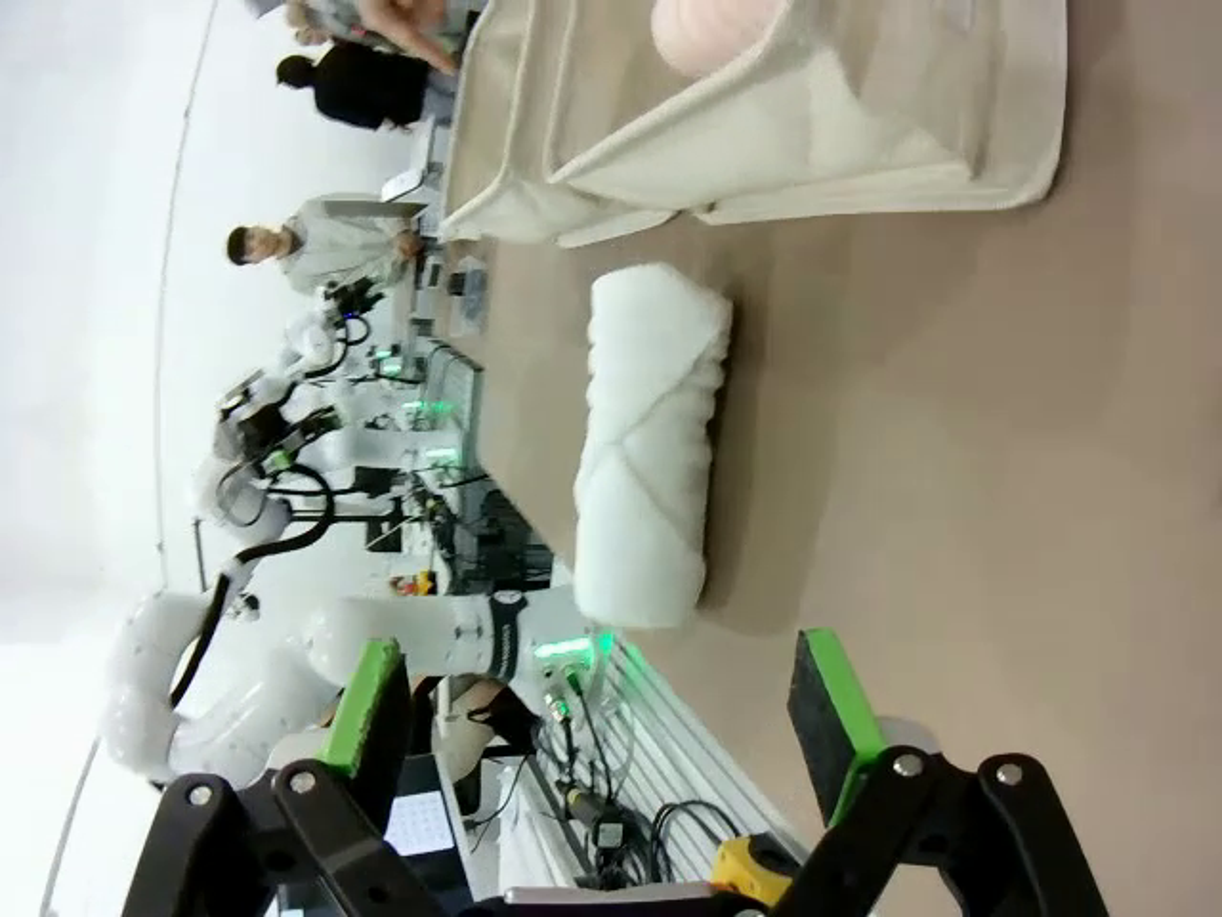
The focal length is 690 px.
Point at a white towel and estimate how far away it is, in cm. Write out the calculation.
Pixel: (655, 444)
Edge pixels: (630, 629), (666, 264)
Size in pixels = sqrt((666 - 630)^2 + (629 - 264)^2) = 367 px
Actual size ≈ 21.5 cm
Distance from the camera = focal length * actual size / size in pixels = 690 * 21.5 / 367 = 40.4 cm
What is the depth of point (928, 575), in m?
0.270
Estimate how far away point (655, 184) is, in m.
0.344
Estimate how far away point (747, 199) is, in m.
0.375
